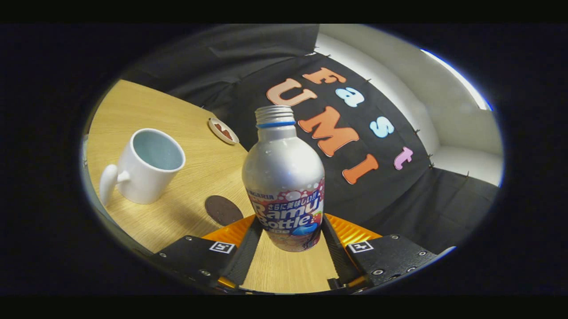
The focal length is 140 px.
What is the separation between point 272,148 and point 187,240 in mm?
101

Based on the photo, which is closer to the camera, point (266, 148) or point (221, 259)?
point (221, 259)

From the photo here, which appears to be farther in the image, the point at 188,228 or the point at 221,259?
the point at 188,228

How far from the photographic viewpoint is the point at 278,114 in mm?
94

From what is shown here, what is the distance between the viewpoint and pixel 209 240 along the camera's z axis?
0.073 metres

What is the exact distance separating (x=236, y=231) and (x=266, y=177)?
2.64 inches

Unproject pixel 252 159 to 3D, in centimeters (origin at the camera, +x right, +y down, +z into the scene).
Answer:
(-2.6, -0.2, 10.1)

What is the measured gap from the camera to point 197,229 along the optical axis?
0.520ft

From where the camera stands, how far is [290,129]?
101mm

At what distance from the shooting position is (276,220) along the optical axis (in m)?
0.106

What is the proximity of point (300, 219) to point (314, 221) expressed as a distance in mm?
18

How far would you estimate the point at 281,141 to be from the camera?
0.098m

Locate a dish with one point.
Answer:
(223, 130)

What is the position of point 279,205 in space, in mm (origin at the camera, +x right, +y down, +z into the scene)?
(-6, 35, 98)

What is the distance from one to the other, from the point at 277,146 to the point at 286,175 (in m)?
0.023

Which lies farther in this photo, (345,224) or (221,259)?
(345,224)

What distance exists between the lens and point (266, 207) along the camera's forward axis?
0.102 m

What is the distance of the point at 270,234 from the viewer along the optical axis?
0.122 m
